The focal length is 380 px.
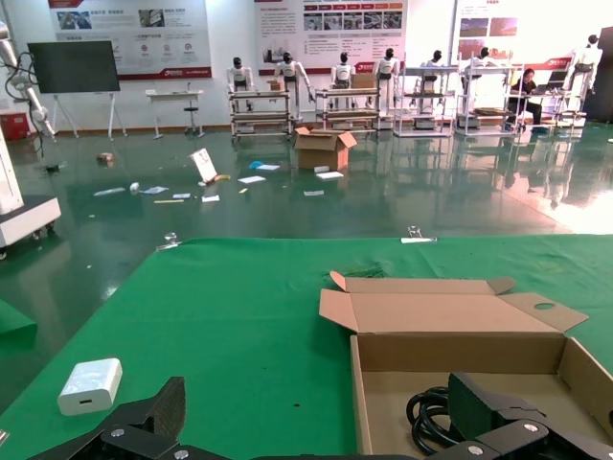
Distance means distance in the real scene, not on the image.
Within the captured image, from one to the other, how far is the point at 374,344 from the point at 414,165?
3834 millimetres

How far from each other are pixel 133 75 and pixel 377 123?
11.662 ft

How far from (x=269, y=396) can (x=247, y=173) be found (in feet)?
11.747

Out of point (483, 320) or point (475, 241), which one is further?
point (475, 241)

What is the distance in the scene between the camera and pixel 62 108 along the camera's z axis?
5404mm

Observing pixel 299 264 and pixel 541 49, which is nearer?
pixel 299 264

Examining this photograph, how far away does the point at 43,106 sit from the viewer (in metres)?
4.986

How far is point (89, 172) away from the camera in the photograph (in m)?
4.076

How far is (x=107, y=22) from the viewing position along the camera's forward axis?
5.103 meters

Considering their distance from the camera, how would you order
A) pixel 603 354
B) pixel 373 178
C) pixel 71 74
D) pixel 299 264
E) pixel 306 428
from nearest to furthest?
pixel 306 428 → pixel 603 354 → pixel 299 264 → pixel 373 178 → pixel 71 74

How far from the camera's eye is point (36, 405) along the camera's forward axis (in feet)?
1.436

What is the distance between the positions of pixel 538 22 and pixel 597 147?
6.447 feet

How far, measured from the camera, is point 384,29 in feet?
17.397

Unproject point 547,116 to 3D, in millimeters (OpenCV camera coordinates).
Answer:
(3450, -1582, 5268)

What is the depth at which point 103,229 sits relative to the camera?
2703mm

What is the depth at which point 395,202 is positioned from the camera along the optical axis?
3054mm

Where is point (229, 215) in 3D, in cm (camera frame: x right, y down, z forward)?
(-57.9, -10.1, 292.8)

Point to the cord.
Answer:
[426,411]
